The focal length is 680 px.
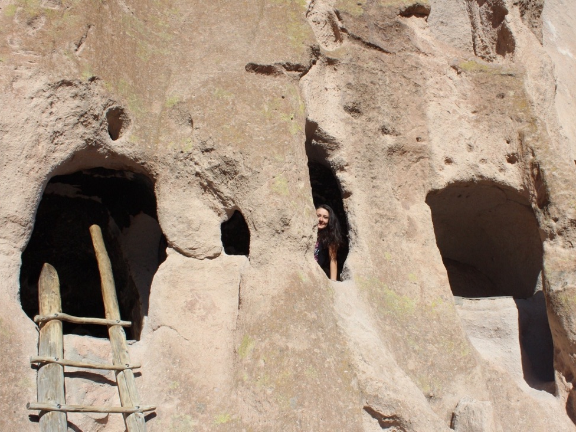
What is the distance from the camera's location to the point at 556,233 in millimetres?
3309

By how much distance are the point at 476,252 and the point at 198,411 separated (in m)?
2.56

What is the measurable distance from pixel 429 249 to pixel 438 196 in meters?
0.59

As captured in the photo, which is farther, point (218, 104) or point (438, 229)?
point (438, 229)

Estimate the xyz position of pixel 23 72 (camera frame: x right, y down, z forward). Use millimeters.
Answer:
(-1005, -546, 2574)

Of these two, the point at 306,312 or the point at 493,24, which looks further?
the point at 493,24

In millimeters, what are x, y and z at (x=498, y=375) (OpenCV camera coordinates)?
(971, 734, 3143)

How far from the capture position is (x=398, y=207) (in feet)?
11.2

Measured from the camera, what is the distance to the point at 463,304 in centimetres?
369

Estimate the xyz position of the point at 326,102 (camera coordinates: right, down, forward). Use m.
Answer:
(0.19, -0.57, 3.40)

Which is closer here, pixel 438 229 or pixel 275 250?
pixel 275 250

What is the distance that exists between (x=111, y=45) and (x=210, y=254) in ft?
3.23

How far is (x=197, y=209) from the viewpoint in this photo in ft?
9.29

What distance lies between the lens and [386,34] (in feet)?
12.0

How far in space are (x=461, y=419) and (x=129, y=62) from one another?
2.06 meters

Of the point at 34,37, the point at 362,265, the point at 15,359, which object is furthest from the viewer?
the point at 362,265

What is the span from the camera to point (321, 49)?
11.2 ft

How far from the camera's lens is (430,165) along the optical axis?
11.5ft

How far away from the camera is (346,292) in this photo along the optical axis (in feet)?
9.92

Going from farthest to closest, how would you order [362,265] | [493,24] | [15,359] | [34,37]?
1. [493,24]
2. [362,265]
3. [34,37]
4. [15,359]

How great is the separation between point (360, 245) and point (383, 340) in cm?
48

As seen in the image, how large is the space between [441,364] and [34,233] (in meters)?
2.13

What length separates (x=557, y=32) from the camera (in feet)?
16.4
